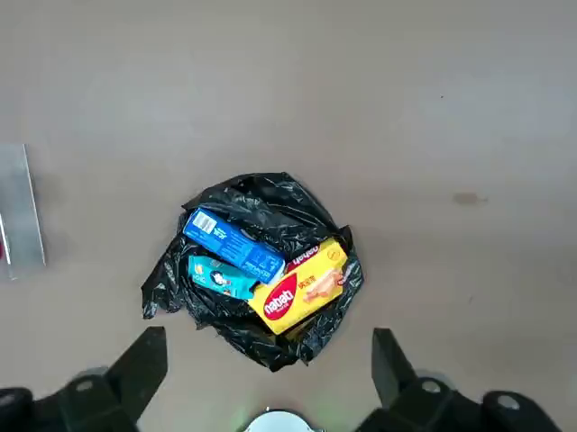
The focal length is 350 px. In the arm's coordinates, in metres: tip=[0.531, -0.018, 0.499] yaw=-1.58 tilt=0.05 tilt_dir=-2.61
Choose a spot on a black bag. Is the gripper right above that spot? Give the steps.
Black bag: at (277, 211)
Where the gripper would land: (282, 203)
Gap right in the image ≈ -0.008 m
Gap up in the image ≈ -0.008 m
Image right, in the arm's axes = (cos(yaw), sin(yaw)) = (cos(-1.58), sin(-1.58)) = (-0.009, -1.000)
Image up, in the arm's axes = (-sin(yaw), cos(yaw)) = (1.000, -0.009)
Move = gap right × image right + gap up × image up = -0.008 × (-0.009, -1.000) + (-0.008) × (1.000, -0.009) = (-0.008, 0.008) m
New position = tip + move = (0.531, -0.018) + (-0.008, 0.008) = (0.523, -0.010) m
Distance to move = √((-0.008)² + 0.008²) = 0.011 m
Lined up (within 0.02 m)? 0.011 < 0.02, so yes
